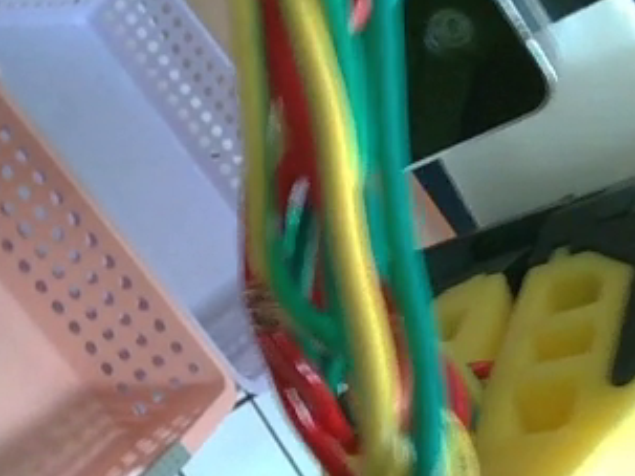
Question: How much depth separates point 587,470 from point 26,99? (Unit: millimeters)
Answer: 500 mm.

Question: How much depth separates point 296,332 from point 47,61? (Unit: millimeters)
Answer: 548 mm.

Question: How much depth separates point 409,53 from point 223,466? (Unit: millimeters)
Answer: 378 mm.

